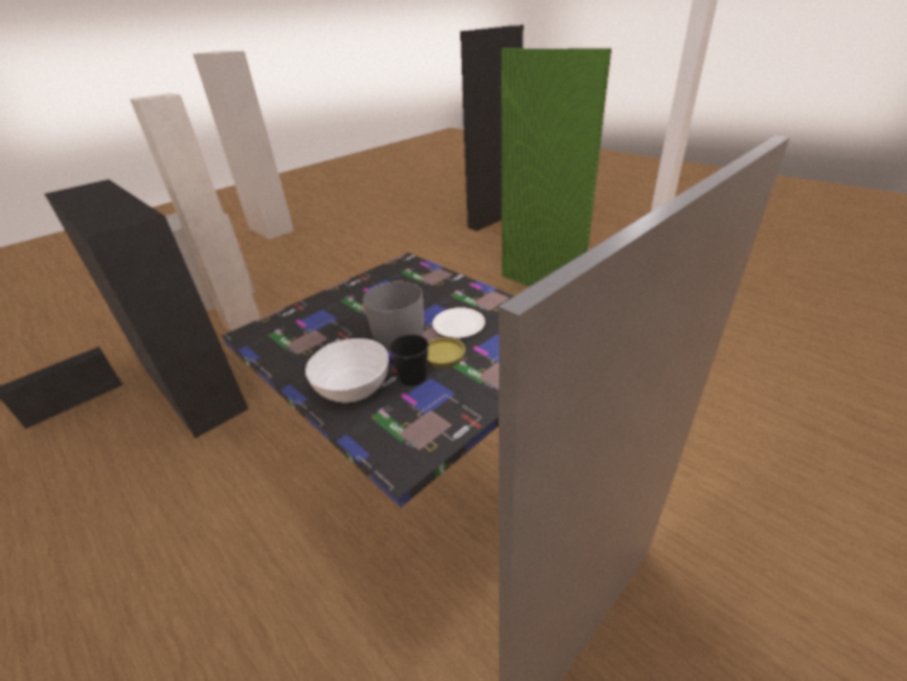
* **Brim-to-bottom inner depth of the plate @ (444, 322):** 8 mm
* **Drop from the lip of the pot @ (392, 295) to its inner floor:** 107 mm
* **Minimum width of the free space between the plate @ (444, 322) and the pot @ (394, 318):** 26 mm
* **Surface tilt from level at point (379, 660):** 0 deg
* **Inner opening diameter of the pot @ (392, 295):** 138 mm
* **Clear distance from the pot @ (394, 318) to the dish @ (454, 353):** 37 mm
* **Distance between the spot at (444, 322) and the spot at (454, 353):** 141 mm
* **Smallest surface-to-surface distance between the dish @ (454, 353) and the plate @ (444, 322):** 15 mm
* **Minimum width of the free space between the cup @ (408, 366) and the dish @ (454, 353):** 18 mm
